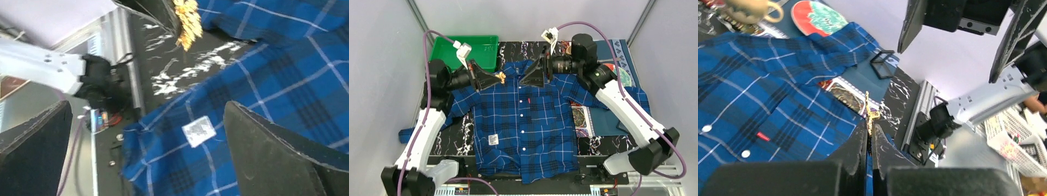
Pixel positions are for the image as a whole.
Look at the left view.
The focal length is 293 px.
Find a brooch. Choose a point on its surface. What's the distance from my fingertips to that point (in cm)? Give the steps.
Where the fingertips would meet: pixel (147, 106), depth ≈ 14.9 cm
Brooch: pixel (186, 20), depth ≈ 20.5 cm
Ahead = object depth - fingertip depth = 20.5 - 14.9 = 5.6 cm
Right of the fingertips ≈ 2.7 cm
Down from the fingertips ≈ -5.3 cm
Straight-line distance = sqrt(ahead^2 + right^2 + down^2) = sqrt(5.6^2 + 2.7^2 + (-5.3)^2) = 8.2 cm
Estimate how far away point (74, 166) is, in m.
0.647
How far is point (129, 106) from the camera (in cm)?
63.9
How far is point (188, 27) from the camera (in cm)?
20.6
